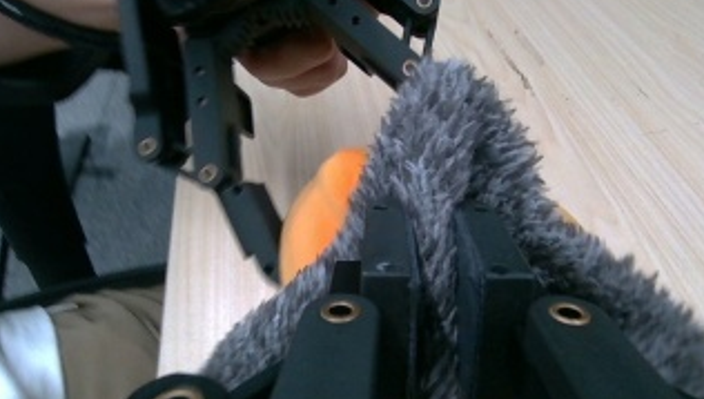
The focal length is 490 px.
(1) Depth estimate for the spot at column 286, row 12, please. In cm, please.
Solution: 16.3 centimeters
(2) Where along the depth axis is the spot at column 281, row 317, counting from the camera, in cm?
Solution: 9.6 centimeters
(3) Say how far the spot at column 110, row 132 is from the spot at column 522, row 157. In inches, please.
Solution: 60.7 inches
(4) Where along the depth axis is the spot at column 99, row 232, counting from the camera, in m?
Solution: 1.190 meters
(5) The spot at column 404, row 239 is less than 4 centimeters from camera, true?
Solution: No
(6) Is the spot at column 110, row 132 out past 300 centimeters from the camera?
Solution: No
